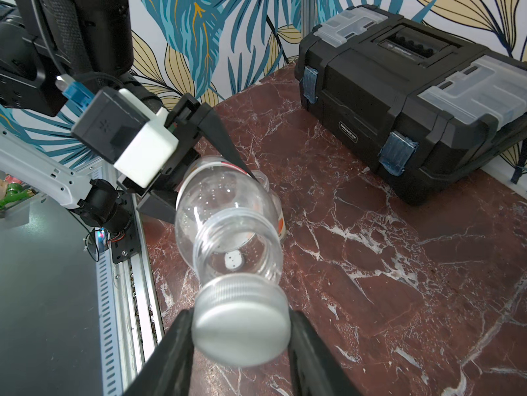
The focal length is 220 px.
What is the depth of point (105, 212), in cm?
50.1
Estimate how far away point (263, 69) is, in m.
0.812
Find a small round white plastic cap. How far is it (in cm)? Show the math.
Pixel: (241, 323)
Edge pixels: (193, 320), (290, 320)
Span in the image = 290 − 193 = 97 px
Physical span ≈ 3.8 cm
Depth = focal length × physical span / span in the image = 220 × 3.8 / 97 = 8.6 cm
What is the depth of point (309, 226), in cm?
47.7
